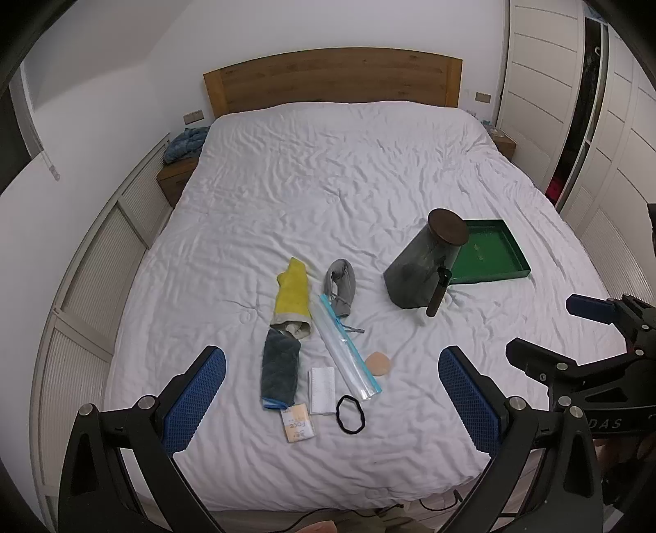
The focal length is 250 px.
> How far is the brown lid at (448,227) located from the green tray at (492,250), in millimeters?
roughly 351 mm
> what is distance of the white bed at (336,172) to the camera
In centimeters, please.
It's about 87.2 cm away.
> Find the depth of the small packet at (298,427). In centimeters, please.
Approximately 40.1 cm.
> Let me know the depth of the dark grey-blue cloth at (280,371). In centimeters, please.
Estimated at 44.7 cm.
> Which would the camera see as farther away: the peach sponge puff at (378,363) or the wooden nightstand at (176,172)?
Probably the wooden nightstand.
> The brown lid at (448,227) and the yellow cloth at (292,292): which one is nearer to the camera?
The nearer one is the brown lid.
